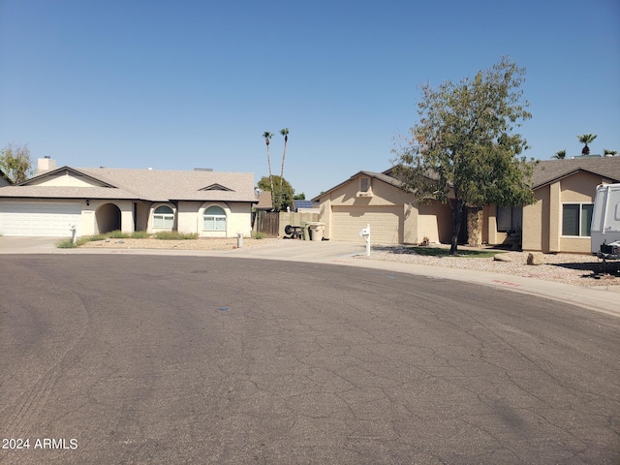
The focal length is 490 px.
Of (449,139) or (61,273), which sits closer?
(61,273)

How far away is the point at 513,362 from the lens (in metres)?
6.49

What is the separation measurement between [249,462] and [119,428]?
4.43 feet

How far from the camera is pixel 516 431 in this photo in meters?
4.43

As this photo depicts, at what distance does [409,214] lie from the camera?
28750mm

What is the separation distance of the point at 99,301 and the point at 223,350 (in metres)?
4.87

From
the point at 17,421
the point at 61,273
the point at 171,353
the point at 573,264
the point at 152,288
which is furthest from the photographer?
the point at 573,264

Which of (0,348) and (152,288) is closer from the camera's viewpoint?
(0,348)

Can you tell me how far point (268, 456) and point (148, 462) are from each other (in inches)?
36.7

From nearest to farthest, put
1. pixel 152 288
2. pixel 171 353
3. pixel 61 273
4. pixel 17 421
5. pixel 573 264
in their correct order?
1. pixel 17 421
2. pixel 171 353
3. pixel 152 288
4. pixel 61 273
5. pixel 573 264

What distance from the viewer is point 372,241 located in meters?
30.4

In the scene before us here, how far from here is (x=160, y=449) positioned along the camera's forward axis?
13.1ft

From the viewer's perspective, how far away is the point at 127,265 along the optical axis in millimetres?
17500

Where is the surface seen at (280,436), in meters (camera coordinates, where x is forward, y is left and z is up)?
(4.24, 0.26, -1.77)

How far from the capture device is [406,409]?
191 inches

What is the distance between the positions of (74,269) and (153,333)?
9936 millimetres

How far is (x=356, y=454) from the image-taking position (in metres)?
3.95

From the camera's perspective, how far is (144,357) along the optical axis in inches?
253

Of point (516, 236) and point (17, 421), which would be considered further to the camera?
point (516, 236)

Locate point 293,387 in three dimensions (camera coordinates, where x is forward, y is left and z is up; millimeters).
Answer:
(5410, 188, -1715)

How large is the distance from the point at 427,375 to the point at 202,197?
29.3 meters

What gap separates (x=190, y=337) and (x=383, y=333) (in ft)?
9.98

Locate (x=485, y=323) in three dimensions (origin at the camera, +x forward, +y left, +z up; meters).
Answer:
(8.88, -3.20, -1.65)
